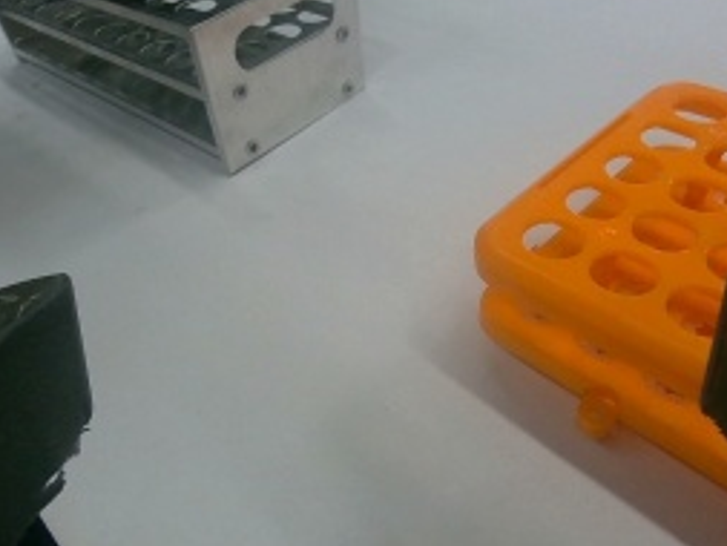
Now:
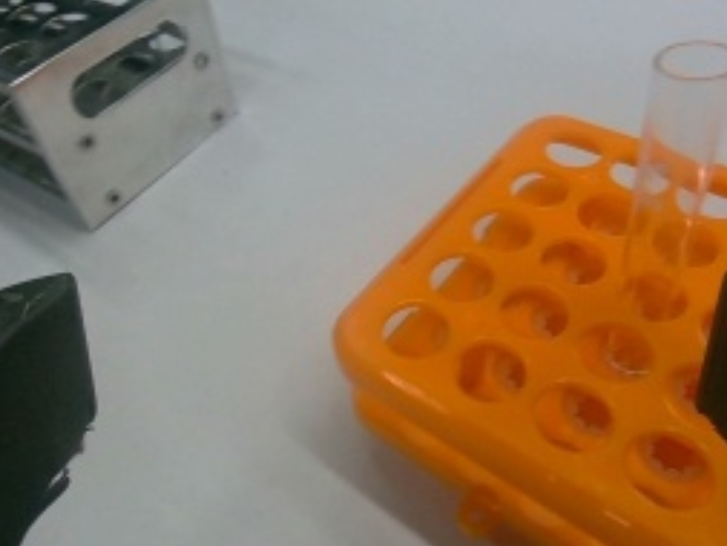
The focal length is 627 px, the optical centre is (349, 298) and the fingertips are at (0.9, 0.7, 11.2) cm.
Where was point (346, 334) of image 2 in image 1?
[488, 239]
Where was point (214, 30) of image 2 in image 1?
[356, 8]
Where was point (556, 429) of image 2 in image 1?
[689, 319]
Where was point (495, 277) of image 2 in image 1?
[627, 203]
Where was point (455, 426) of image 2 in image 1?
[594, 314]
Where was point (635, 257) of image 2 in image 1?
out of view
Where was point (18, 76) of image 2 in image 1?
[198, 21]
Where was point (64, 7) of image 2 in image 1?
out of view
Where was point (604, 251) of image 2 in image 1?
out of view
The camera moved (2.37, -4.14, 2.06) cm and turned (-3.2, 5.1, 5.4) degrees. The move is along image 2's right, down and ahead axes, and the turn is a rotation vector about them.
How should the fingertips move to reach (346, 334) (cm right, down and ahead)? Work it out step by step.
Match in image 1: (488, 239)
Lens distortion: small
With the camera's turn undone = (488, 239) rotated by (3.2, -5.1, -5.4) degrees = (424, 194)
Parallax in y = 194 − 334 = -140 px
Pixels from centre = 194 − 298 = -104 px
Depth = (focal length × move down − pixels from centre × move ahead) / parallax = (627 × (-4.14) − (-104) × 2.06) / (-140) = (-2595.78 − (-214.24)) / (-140) = -2381.54 / (-140) = 17.0 cm
Right of the camera = (x − centre x) × depth / focal length = (346 − 349) × 17.0 / 627 = -0.1 cm
Down from the camera = (y − centre y) × depth / focal length = (334 − 298) × 17.0 / 627 = 1.0 cm
Offset = (right, down, depth) − fingertips = (-0.1, 1.0, 17.0) − (0.9, 0.7, 11.2) = (-1.0, 0.3, 5.8) cm
Between the fingers? no
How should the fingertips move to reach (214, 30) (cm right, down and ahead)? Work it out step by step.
Match in image 1: (356, 8)
Lens distortion: small
With the camera's turn undone = (356, 8) rotated by (3.2, -5.1, -5.4) degrees = (270, -34)
Parallax in y = -34 − 30 = -64 px
Pixels from centre = -34 − 298 = -332 px
Depth = (focal length × move down − pixels from centre × move ahead) / parallax = (627 × (-4.14) − (-332) × 2.06) / (-64) = (-2595.78 − (-683.92)) / (-64) = -1911.86 / (-64) = 29.9 cm
Right of the camera = (x − centre x) × depth / focal length = (214 − 349) × 29.9 / 627 = -6.4 cm
Down from the camera = (y − centre y) × depth / focal length = (30 − 298) × 29.9 / 627 = -12.8 cm
Offset = (right, down, depth) − fingertips = (-6.4, -12.8, 29.9) − (0.9, 0.7, 11.2) = (-7.3, -13.5, 18.7) cm
Between the fingers? no
